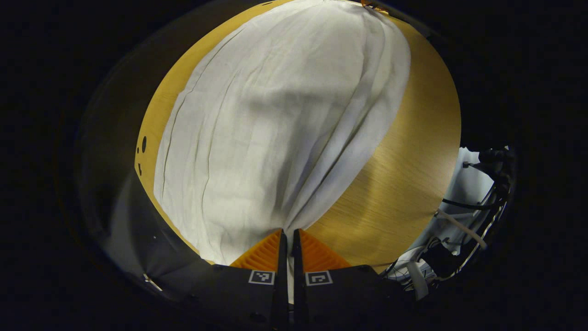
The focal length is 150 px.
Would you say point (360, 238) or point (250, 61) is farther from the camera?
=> point (250, 61)
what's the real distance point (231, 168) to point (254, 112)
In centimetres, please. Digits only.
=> 7.8
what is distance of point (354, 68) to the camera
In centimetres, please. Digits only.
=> 11.2
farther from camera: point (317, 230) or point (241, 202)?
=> point (241, 202)
